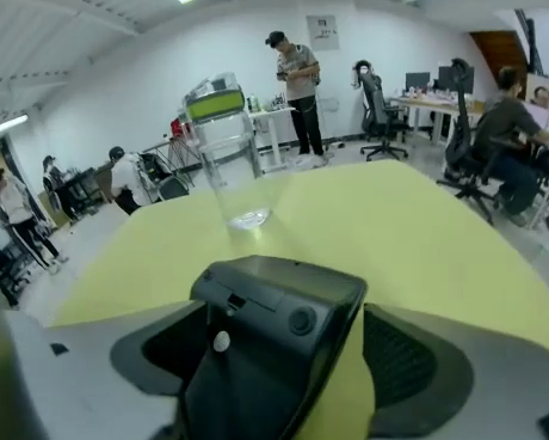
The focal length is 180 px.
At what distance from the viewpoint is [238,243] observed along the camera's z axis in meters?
0.218

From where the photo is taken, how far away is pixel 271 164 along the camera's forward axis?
8.375ft

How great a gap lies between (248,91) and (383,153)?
228.0cm

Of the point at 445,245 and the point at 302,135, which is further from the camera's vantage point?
the point at 302,135

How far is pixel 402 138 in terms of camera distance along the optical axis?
2548 mm

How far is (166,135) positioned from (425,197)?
111.31 inches

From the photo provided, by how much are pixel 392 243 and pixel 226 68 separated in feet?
10.994

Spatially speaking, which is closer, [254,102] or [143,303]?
[143,303]

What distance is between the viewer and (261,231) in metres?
0.227

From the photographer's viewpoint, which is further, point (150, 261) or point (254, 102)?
point (254, 102)

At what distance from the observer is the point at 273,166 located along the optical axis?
239.2 cm

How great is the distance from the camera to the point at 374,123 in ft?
6.035

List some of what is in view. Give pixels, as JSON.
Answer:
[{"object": "clear drinking glass", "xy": [233, 177]}, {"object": "calculator", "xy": [253, 325]}]

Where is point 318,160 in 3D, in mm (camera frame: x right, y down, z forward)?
(564, -769, 2238)

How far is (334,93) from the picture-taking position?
98.54 inches

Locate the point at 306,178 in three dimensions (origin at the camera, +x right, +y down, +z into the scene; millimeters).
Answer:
(56, -74, 315)

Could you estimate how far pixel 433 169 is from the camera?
1725mm

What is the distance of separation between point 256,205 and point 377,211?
0.517 ft
